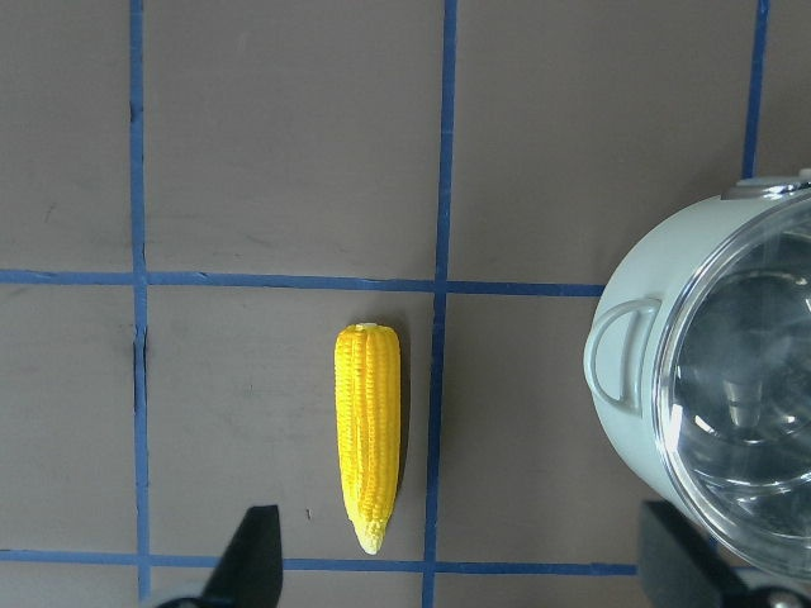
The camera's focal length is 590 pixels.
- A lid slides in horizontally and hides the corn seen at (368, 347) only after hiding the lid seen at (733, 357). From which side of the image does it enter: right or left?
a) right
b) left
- a
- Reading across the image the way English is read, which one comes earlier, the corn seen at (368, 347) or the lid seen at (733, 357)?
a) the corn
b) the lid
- a
